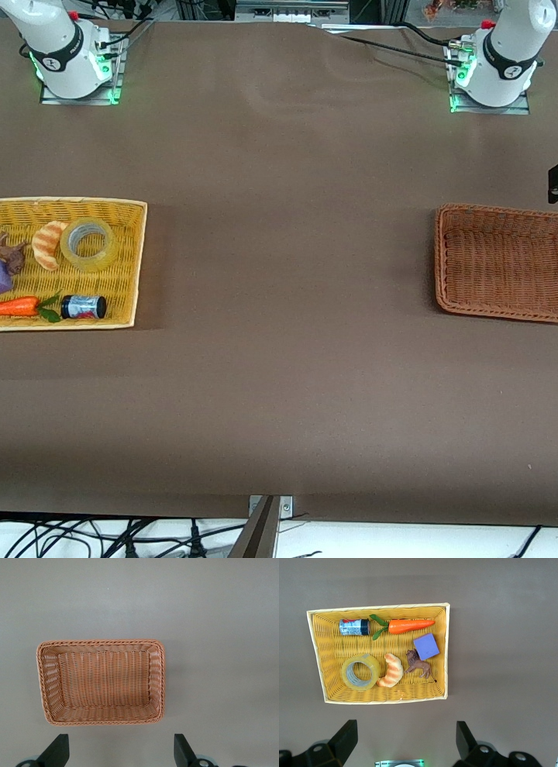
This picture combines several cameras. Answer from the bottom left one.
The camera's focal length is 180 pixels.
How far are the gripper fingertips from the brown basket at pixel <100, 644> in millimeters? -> About 349 millimetres.
